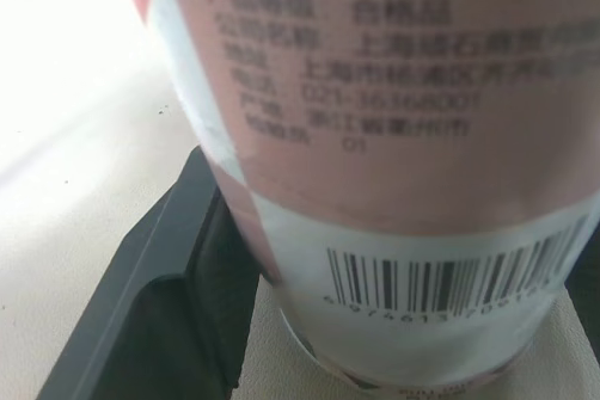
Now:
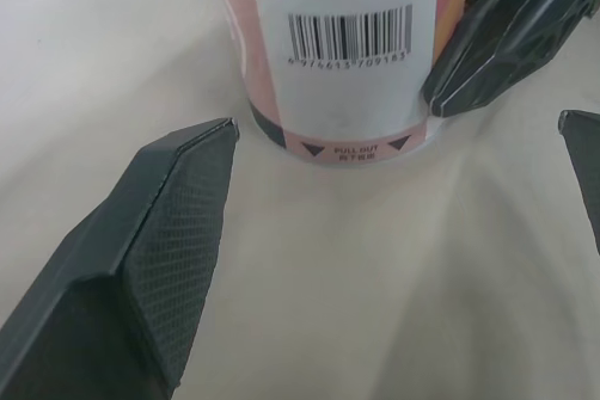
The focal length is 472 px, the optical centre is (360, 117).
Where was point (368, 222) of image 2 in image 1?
out of view
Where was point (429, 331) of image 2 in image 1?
out of view
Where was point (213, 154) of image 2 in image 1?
on the gripper
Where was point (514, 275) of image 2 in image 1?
out of view
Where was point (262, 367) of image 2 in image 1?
out of view
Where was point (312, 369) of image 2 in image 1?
out of view
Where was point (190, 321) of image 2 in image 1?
on the gripper
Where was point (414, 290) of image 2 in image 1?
out of view
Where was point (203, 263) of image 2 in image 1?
on the gripper
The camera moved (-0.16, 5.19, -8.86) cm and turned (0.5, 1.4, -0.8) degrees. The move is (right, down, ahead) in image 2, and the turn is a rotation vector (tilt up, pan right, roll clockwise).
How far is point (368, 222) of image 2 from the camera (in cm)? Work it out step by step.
Match in image 1: out of view, so can't triangulate
Estimated depth ≈ 12.6 cm
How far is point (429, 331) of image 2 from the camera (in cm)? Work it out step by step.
Match in image 1: out of view, so can't triangulate
Estimated depth ≈ 10.4 cm
